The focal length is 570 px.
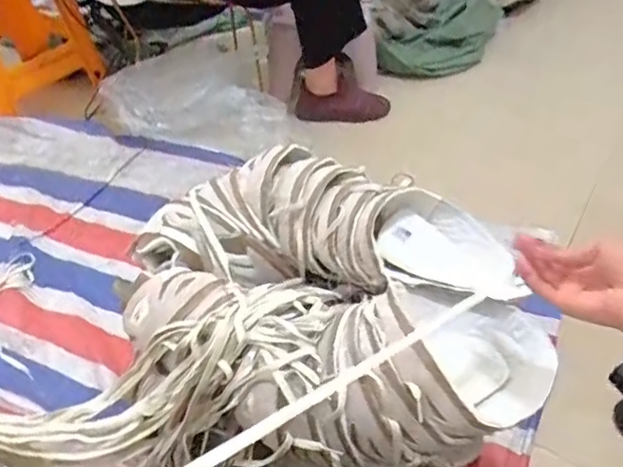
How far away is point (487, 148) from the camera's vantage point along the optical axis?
147.4 centimetres

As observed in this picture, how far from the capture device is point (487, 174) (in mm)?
1617

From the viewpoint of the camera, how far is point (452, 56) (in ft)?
5.19

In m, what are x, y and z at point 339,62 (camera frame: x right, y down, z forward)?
(0.072, -0.441, 1.467)

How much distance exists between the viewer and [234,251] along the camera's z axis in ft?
2.32

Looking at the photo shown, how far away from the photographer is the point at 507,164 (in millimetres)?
1472

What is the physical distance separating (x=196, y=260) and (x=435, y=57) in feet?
3.71

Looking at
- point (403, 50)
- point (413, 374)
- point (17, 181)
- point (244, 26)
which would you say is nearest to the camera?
point (413, 374)

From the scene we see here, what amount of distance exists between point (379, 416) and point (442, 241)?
0.962 feet

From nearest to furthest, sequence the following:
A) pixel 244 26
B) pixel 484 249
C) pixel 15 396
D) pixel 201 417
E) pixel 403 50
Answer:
pixel 201 417 < pixel 484 249 < pixel 15 396 < pixel 244 26 < pixel 403 50

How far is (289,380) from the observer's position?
1.873 ft

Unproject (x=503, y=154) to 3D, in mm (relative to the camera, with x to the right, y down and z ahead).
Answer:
(486, -200, 1442)

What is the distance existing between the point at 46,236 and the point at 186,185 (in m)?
0.32

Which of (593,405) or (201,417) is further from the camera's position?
(593,405)

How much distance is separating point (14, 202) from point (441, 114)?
108.6cm

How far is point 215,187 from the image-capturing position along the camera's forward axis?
0.73 meters

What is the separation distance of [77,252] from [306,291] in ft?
2.23

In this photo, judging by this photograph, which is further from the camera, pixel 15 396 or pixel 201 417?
pixel 15 396

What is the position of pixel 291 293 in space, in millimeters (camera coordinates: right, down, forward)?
(-23, 69, 653)

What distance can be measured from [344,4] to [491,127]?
452mm

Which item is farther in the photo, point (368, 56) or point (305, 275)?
point (368, 56)

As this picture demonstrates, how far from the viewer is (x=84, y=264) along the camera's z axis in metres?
1.11

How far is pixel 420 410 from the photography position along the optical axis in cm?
54.9
